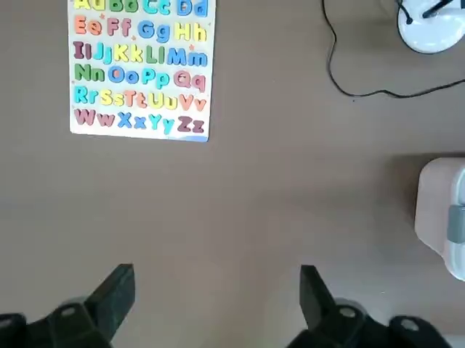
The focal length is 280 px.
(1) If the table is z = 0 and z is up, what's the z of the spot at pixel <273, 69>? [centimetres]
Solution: around 0.0cm
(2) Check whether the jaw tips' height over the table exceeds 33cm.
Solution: yes
